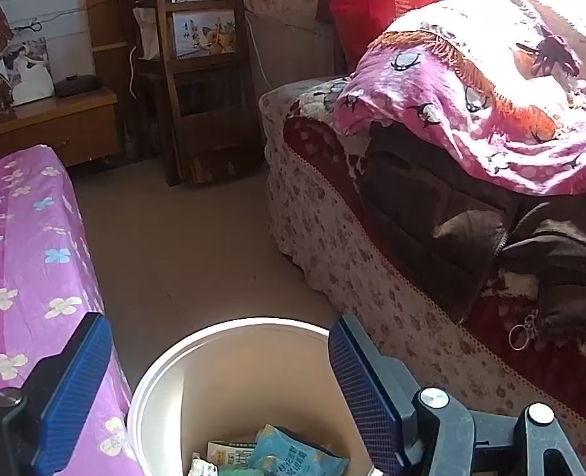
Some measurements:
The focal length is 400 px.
[INFO] nearer the camera, the spot at column 6, row 209 or the spot at column 303, row 208: spot at column 6, row 209
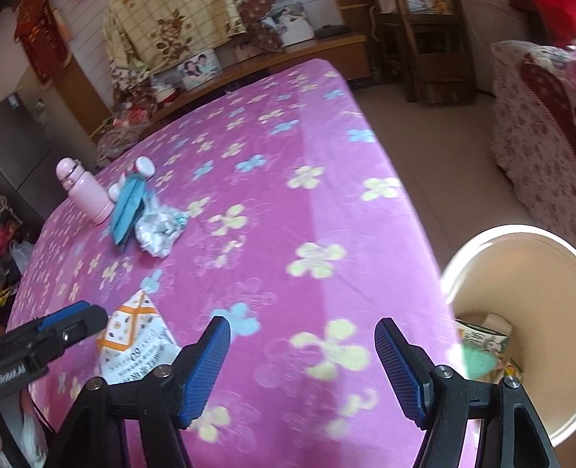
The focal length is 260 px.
[INFO] nearer the camera, the spot at column 250, row 196 or the spot at column 405, row 186: spot at column 250, row 196
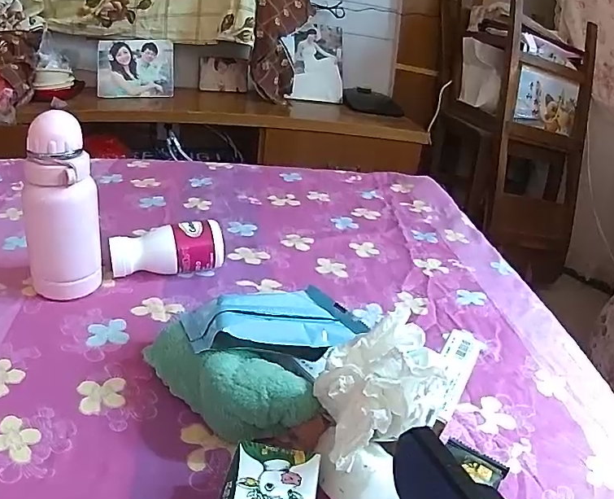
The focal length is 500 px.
[INFO] nearer the camera, the spot at column 111, row 380 or the spot at column 525, row 99: spot at column 111, row 380
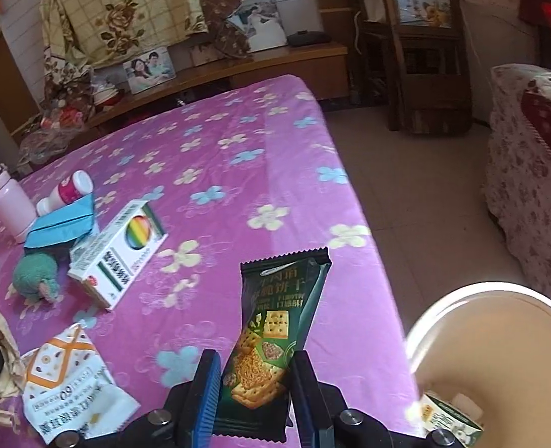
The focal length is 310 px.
[INFO] nearer the camera, the spot at column 492, row 158 or the spot at column 69, row 391: spot at column 69, row 391
